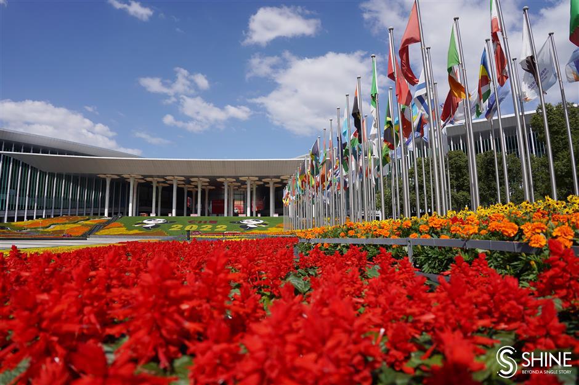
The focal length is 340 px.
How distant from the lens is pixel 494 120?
59281 millimetres

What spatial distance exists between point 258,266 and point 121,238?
44.2m

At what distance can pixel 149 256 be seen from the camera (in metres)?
5.96

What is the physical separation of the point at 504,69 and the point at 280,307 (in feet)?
51.7

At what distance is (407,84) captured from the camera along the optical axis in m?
15.4

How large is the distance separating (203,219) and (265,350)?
65.1m

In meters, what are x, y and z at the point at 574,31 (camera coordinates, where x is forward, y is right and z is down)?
(10.78, 8.99, -5.07)

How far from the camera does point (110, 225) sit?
186 feet

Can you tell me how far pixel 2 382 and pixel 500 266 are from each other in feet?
18.2

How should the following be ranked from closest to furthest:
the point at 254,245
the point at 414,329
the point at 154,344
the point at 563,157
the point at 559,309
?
the point at 154,344
the point at 414,329
the point at 559,309
the point at 254,245
the point at 563,157

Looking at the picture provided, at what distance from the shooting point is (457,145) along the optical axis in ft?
221

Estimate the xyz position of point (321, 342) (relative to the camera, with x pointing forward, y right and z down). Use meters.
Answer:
(1.32, 0.12, 0.58)

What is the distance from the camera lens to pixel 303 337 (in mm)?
1371

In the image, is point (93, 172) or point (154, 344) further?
point (93, 172)

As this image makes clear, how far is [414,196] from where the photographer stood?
143 feet

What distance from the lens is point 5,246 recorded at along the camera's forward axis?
73.0 ft

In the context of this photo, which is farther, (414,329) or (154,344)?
(414,329)

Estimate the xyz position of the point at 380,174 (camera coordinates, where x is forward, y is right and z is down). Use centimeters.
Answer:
(1711, 457, -91)

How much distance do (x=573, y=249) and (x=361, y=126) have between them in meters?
16.0

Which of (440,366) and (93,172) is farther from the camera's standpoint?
(93,172)

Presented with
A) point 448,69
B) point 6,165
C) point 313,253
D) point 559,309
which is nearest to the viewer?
point 559,309

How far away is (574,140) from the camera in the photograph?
23984 millimetres

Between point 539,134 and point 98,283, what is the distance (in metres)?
30.5
